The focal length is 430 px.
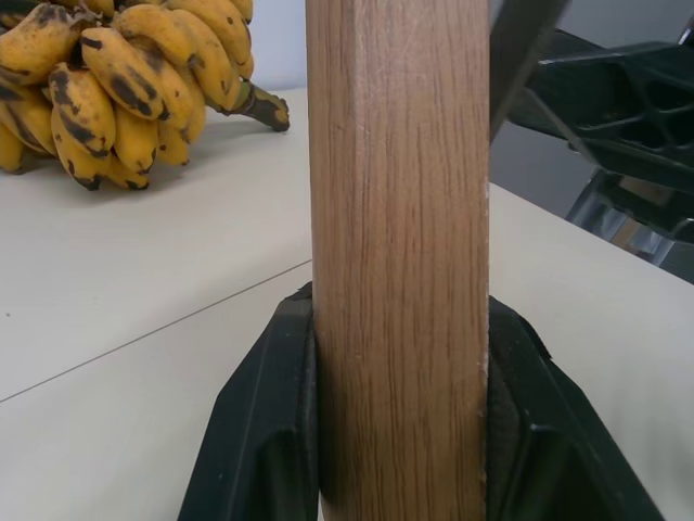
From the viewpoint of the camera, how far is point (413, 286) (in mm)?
69

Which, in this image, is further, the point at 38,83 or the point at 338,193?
the point at 38,83

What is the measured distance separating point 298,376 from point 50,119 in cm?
37.7

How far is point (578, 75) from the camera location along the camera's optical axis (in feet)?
0.303

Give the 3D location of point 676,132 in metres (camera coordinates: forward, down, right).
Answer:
(0.094, -0.029, 0.073)

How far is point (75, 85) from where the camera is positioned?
12.25 inches

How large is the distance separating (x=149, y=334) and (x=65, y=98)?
0.622 feet

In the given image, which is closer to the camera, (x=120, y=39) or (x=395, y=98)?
(x=395, y=98)

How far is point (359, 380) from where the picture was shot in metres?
0.069

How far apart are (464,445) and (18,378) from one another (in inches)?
9.81

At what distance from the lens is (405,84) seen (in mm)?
71

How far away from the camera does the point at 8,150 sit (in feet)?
1.155

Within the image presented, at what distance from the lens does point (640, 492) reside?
0.054 meters

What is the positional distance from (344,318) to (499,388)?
0.027 m

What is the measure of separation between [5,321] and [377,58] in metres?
0.280

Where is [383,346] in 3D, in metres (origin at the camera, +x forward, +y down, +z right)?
(0.068, 0.013, 0.006)

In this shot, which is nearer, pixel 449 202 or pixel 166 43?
pixel 449 202

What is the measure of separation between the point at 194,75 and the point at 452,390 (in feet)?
1.308

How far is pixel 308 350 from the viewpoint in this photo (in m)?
0.074

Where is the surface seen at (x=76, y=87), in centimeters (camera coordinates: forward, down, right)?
(31.1, -13.0, -19.9)

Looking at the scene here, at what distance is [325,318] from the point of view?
7.4 cm
